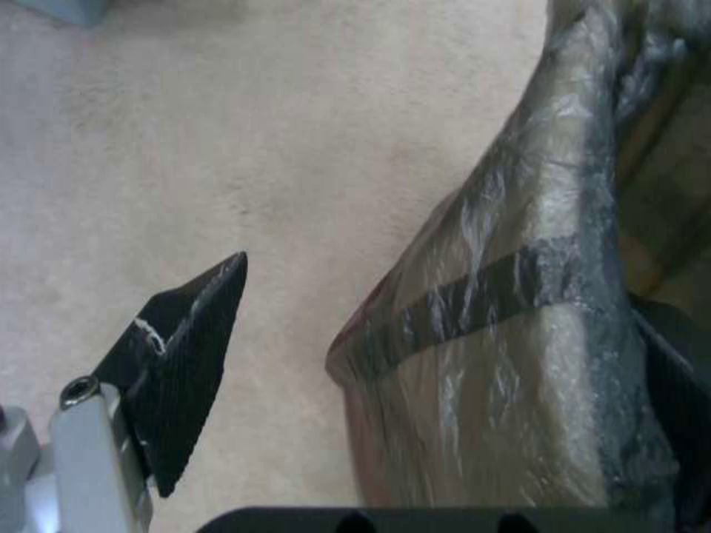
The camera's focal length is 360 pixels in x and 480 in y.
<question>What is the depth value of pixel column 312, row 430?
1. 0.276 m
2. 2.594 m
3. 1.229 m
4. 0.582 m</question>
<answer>1.</answer>
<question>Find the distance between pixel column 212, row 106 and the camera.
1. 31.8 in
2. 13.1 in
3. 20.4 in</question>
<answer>2.</answer>
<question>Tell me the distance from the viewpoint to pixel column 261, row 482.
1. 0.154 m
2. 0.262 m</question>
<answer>2.</answer>
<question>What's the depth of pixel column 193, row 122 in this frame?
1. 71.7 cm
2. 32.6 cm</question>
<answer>2.</answer>
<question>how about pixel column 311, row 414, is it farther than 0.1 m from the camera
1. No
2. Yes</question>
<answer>2.</answer>
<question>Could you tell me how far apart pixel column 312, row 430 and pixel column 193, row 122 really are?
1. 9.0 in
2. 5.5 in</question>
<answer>1.</answer>
